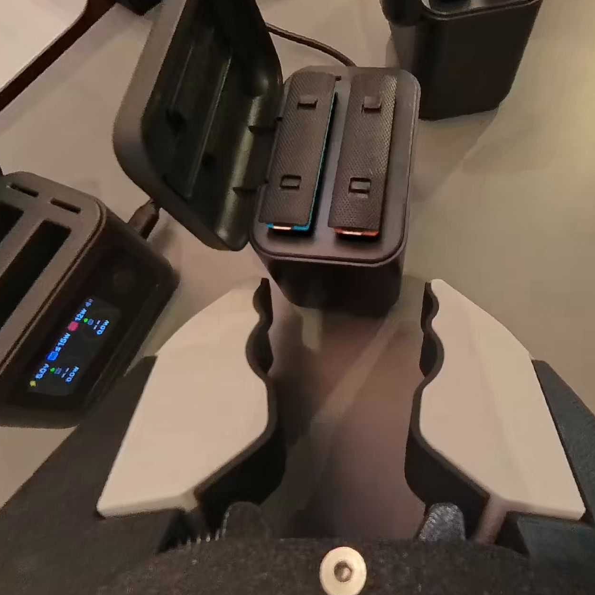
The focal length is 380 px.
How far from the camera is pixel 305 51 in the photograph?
0.21m

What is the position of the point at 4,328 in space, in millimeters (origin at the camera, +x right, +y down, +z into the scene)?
(-82, 9, 122)

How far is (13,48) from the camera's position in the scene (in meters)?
0.25

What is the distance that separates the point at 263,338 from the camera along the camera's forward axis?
10.4 centimetres

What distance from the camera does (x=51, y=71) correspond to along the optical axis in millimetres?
242

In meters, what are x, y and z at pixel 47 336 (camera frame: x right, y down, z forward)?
(-0.074, 0.012, 0.128)

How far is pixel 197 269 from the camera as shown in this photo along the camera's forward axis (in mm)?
176

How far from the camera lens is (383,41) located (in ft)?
0.67

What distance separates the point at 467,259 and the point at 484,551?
12.5 centimetres

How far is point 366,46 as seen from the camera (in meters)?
0.20

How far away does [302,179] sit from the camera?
114 millimetres

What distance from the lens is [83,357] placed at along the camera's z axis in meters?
0.14

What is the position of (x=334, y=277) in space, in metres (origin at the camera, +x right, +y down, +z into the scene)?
(0.013, -0.006, 0.119)

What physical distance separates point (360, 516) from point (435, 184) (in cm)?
13.9

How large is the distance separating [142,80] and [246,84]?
5.4cm

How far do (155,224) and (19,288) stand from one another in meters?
0.06

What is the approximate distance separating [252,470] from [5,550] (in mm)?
35
